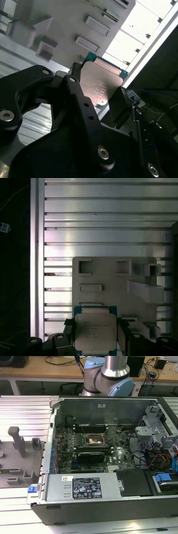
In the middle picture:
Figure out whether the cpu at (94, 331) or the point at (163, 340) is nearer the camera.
The point at (163, 340) is the nearer one.
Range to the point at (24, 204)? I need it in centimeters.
It's roughly 119.1 centimeters from the lens.
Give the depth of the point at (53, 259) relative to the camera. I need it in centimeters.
Roughly 38.4 centimeters from the viewpoint.
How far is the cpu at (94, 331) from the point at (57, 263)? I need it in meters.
About 0.264 meters.
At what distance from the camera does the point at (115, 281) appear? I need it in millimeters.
Approximately 375 millimeters.
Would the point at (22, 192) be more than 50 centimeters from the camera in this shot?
yes
